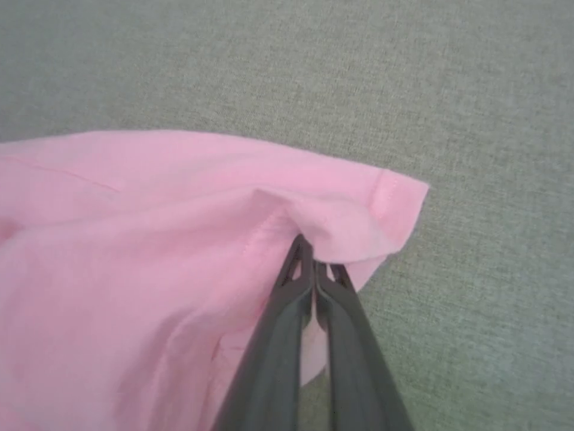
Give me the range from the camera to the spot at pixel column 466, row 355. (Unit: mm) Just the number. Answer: 105
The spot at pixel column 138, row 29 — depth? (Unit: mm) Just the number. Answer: 191
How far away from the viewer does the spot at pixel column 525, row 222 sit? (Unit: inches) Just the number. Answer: 4.5
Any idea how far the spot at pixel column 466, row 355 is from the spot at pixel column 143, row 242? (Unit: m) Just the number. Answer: 0.135
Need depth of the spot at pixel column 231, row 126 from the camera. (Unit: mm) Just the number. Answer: 153
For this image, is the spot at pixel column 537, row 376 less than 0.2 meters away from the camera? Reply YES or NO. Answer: YES
